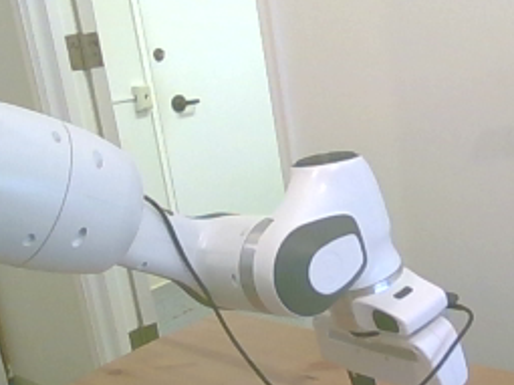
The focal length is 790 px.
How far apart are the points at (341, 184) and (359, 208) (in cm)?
3.0
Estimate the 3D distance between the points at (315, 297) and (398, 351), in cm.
14.7
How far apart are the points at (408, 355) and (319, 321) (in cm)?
13.4
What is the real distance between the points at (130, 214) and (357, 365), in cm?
38.5
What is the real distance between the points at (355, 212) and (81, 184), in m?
0.292
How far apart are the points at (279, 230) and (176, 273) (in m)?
0.115
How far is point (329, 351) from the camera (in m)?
0.905
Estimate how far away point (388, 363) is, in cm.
82.6
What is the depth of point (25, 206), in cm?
51.2
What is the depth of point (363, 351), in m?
0.851
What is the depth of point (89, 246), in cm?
55.2
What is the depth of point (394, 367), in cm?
82.1
